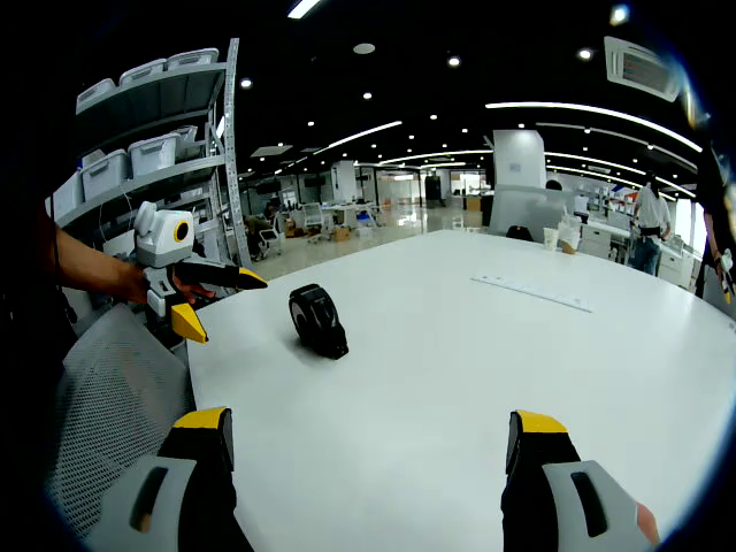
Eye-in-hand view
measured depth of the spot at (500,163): 173 inches.
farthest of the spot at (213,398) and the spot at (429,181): The spot at (429,181).
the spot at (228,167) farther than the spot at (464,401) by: 22 inches.
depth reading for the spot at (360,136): 181 inches.
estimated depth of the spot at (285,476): 6 inches.
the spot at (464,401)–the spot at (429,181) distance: 211 inches.
